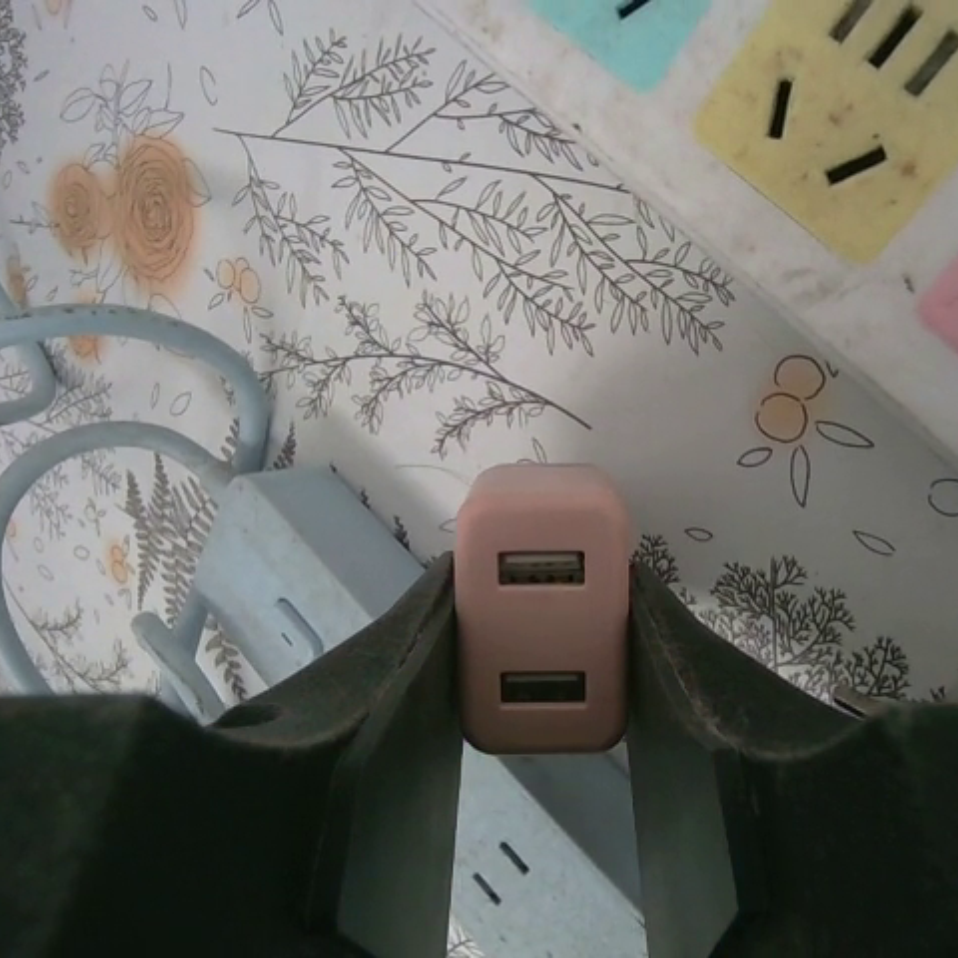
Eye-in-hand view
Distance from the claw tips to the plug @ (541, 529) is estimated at 37 mm.
